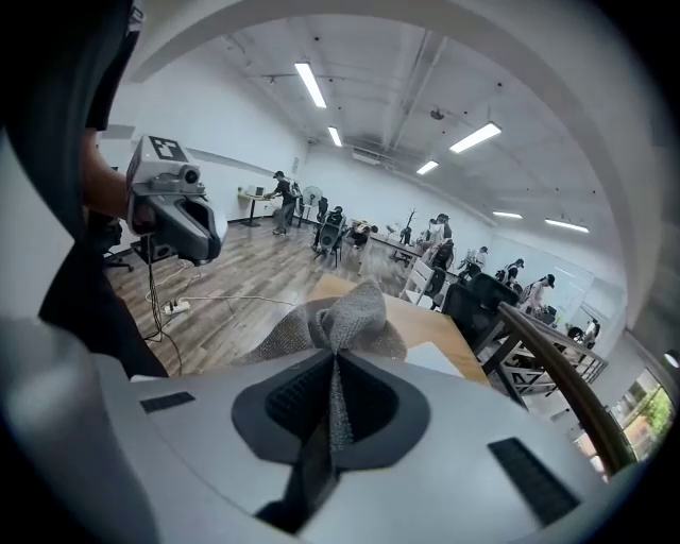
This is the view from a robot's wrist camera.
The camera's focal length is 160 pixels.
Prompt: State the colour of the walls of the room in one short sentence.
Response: The walls are white.

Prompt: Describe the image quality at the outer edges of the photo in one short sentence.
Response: The outer edges are dark and strongly curved by the wide-angle lens.

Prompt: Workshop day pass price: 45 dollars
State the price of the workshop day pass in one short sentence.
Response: The workshop day pass costs 45 dollars.

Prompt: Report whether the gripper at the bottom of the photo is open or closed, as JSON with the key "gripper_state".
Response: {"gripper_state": "closed"}

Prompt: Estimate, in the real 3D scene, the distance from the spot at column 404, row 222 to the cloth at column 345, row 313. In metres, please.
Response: 5.74

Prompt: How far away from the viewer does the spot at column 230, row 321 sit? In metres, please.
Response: 1.25

